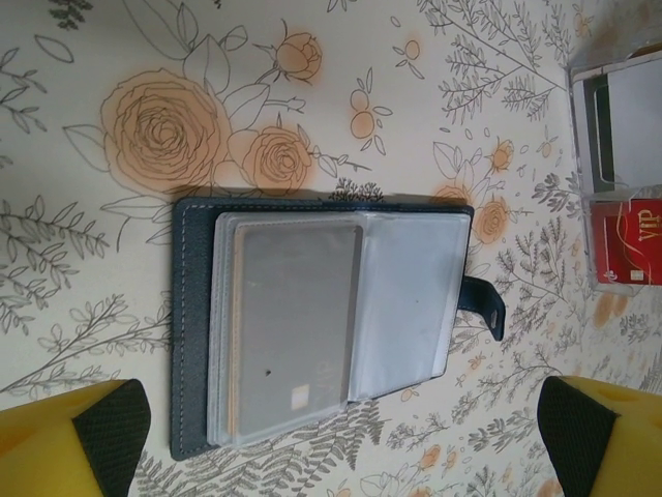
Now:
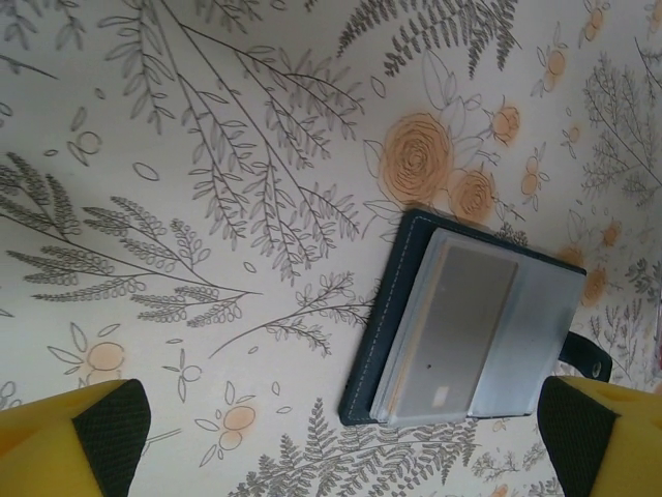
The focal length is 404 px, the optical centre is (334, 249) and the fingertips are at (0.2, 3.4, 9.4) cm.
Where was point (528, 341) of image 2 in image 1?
[411, 303]
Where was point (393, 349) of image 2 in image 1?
[211, 366]
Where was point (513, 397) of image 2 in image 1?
[411, 365]
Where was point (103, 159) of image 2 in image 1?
out of view
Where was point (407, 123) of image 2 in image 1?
[129, 90]
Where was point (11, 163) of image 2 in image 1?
out of view
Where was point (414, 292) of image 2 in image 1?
[215, 297]
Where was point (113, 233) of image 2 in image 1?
out of view
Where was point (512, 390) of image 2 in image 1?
[407, 359]
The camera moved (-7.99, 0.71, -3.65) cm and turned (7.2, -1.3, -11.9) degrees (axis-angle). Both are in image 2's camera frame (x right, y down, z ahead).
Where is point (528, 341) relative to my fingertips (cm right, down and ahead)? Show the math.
Same point in image 1: (411, 303)
Lens distortion: small
Corrected for the turn = (411, 303) rotated by (-7.2, 1.3, 11.9) degrees = (404, 372)
Disparity in x = 404 - 528 = -124 px
Pixels from centre = 404 - 334 = 70 px
Depth = (focal length * move right - pixels from centre * move ahead) / disparity = (404 * (-7.99) - 70 * (-3.65)) / (-124) = (-3227.96 - (-255.5)) / (-124) = -2972.46 / (-124) = 24.0 cm
Right of the camera = (x - centre x) * depth / focal length = (528 - 334) * 24.0 / 404 = 11.5 cm
Down from the camera = (y - centre y) * depth / focal length = (341 - 249) * 24.0 / 404 = 5.5 cm
Offset = (right, down, depth) - fingertips = (11.5, 5.5, 24.0) - (0.2, 3.4, 9.4) = (11.3, 2.1, 14.6) cm
If I closed now, would that point be between the fingertips? no
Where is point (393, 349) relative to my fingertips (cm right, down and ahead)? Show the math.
Same point in image 1: (211, 366)
Lens distortion: small
Corrected for the turn = (211, 366) rotated by (-7.2, 1.3, 11.9) degrees = (189, 393)
Disparity in x = 189 - 393 = -204 px
Pixels from centre = 189 - 334 = -145 px
Depth = (focal length * move right - pixels from centre * move ahead) / disparity = (404 * (-7.99) - (-145) * (-3.65)) / (-204) = (-3227.96 - 529.25) / (-204) = -3757.21 / (-204) = 18.4 cm
Right of the camera = (x - centre x) * depth / focal length = (393 - 334) * 18.4 / 404 = 2.7 cm
Down from the camera = (y - centre y) * depth / focal length = (349 - 249) * 18.4 / 404 = 4.6 cm
Offset = (right, down, depth) - fingertips = (2.7, 4.6, 18.4) - (0.2, 3.4, 9.4) = (2.5, 1.2, 9.0) cm
If I closed now, would that point be between the fingertips? no
